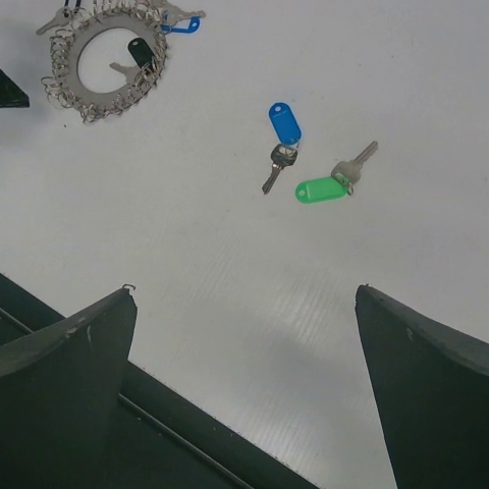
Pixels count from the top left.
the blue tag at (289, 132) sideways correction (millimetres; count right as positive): 41
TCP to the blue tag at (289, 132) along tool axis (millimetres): 249
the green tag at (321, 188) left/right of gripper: right
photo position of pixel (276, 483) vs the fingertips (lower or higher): lower
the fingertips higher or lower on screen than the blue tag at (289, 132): lower
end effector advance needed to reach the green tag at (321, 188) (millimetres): 195
